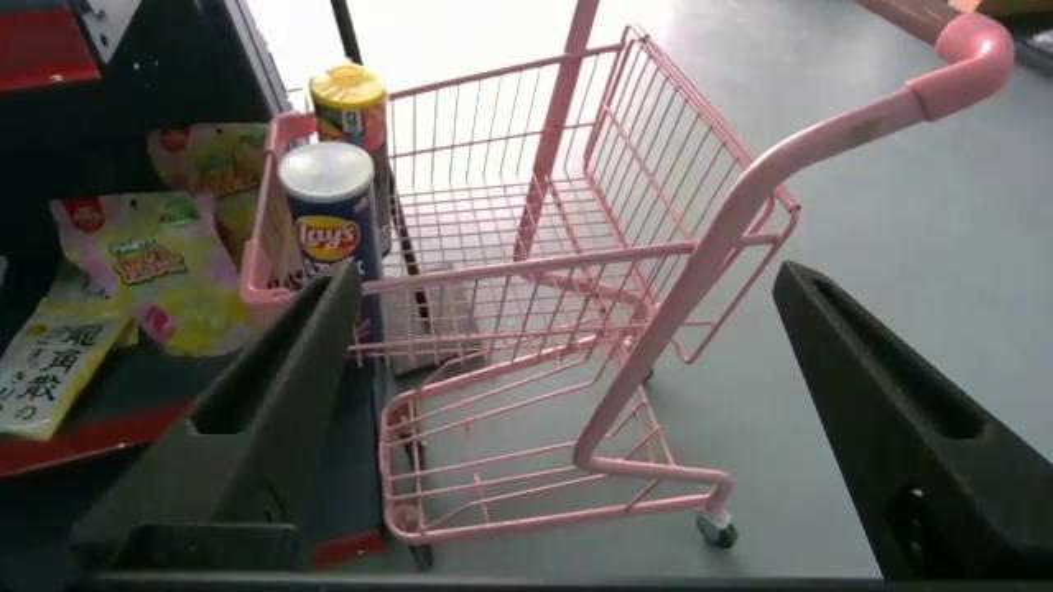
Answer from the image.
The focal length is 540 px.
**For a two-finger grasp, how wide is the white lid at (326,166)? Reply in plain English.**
That'd be about 6.7 cm.

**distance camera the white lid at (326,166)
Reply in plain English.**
The depth is 40.7 cm.

